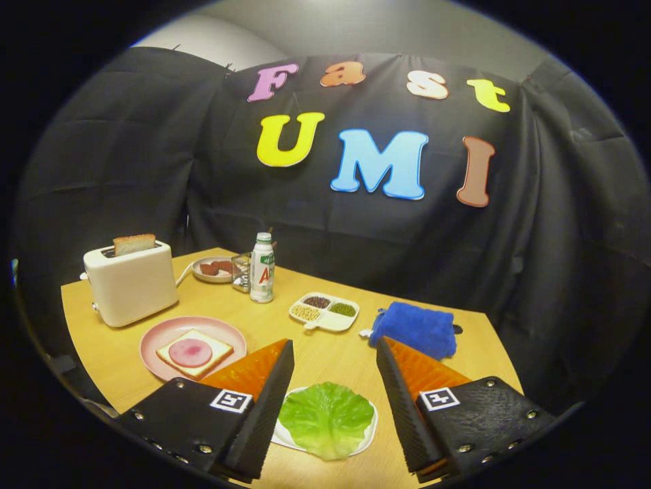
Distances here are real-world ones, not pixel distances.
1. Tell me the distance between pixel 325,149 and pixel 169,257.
Just about 0.615 m.
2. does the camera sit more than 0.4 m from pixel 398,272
Yes.
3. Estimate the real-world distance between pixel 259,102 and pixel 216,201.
Estimated: 0.570 m.
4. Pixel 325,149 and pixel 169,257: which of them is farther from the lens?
Probably pixel 325,149.
